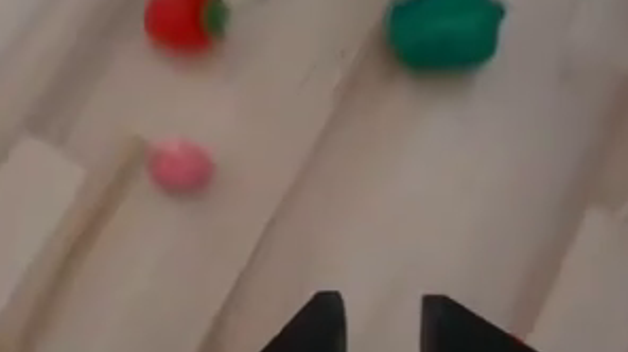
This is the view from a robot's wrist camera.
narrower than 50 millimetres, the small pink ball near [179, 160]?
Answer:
Yes
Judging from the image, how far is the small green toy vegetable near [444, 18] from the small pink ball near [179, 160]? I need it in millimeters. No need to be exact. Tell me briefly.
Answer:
Estimated: 147 millimetres.
